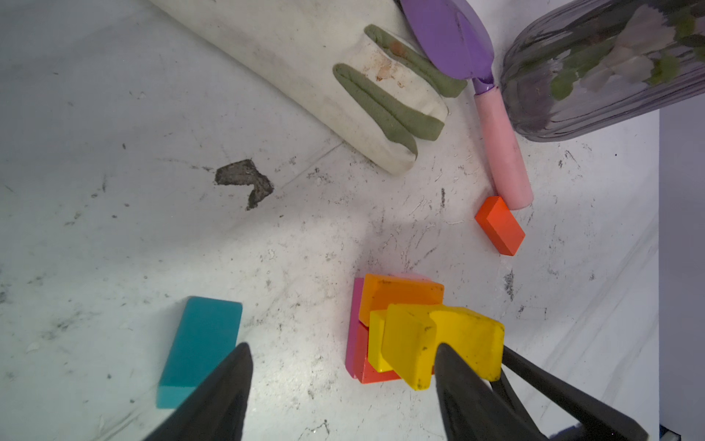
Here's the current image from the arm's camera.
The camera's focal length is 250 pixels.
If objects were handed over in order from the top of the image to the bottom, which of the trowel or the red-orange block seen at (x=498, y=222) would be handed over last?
The red-orange block.
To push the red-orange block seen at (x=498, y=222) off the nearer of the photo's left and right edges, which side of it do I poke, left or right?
Left.
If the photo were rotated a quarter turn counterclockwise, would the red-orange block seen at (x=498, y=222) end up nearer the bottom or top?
Top.
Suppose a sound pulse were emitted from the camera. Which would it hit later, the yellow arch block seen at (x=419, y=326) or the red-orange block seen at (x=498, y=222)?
The red-orange block.
